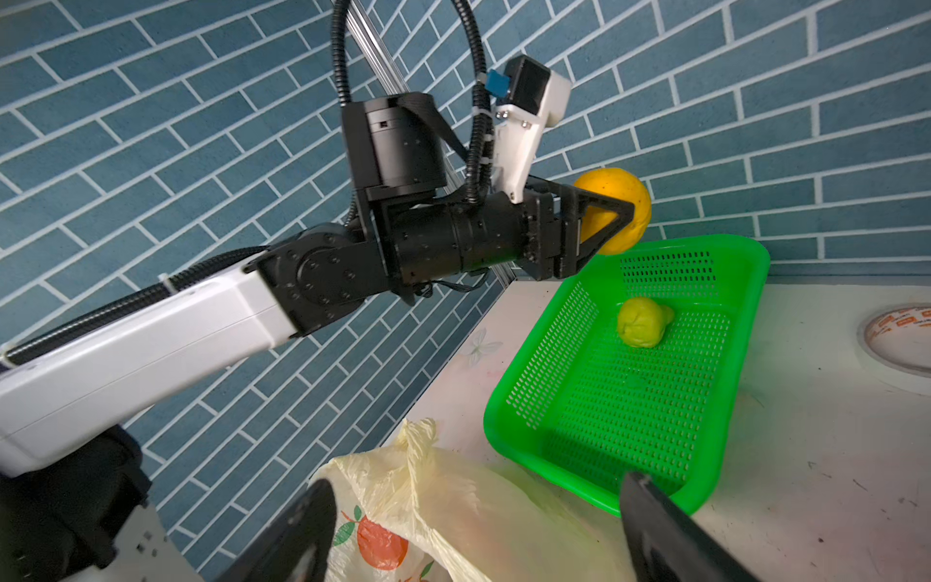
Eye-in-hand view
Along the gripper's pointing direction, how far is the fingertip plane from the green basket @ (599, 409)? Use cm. Roughly 29.5 cm ahead of the tips.
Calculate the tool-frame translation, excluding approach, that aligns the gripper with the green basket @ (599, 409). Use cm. Move 18.5 cm to the right and 24.9 cm down.
